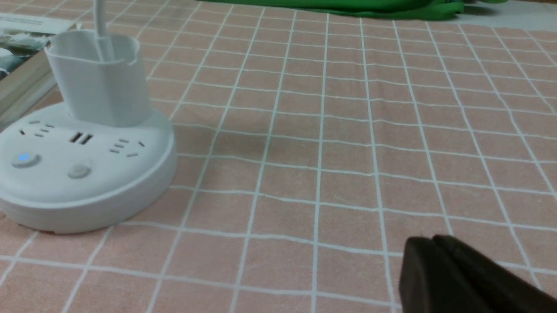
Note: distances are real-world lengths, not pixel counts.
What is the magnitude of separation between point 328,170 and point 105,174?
171 mm

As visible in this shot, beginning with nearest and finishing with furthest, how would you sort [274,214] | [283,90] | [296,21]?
[274,214] < [283,90] < [296,21]

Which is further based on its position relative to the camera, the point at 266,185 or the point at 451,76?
the point at 451,76

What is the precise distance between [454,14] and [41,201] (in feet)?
1.952

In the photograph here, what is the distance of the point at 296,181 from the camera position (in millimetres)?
322

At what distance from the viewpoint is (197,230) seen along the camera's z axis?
0.281 m

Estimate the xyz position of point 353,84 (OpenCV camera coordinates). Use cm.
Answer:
(7.5, -8.8, 44.1)

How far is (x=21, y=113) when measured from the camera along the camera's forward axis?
0.369 meters

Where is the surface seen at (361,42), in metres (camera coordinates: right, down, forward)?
(0.099, -0.160, 0.522)

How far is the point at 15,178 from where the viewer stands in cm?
26.7

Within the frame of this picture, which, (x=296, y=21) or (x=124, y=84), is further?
(x=296, y=21)

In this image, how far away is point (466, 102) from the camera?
42.3cm

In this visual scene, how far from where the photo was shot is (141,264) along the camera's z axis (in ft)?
0.847

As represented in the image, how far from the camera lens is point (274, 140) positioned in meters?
0.362

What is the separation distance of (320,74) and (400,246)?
0.799ft

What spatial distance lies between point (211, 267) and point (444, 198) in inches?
7.43

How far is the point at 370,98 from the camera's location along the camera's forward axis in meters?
0.421

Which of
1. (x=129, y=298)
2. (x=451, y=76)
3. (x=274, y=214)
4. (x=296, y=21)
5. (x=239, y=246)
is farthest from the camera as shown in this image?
(x=296, y=21)

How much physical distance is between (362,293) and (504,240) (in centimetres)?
11.8

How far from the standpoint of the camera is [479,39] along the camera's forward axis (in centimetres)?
54.4

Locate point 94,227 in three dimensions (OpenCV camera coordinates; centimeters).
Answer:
(-13.2, 4.4, 27.3)

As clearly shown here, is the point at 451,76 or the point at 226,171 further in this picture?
the point at 451,76

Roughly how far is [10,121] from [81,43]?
118mm
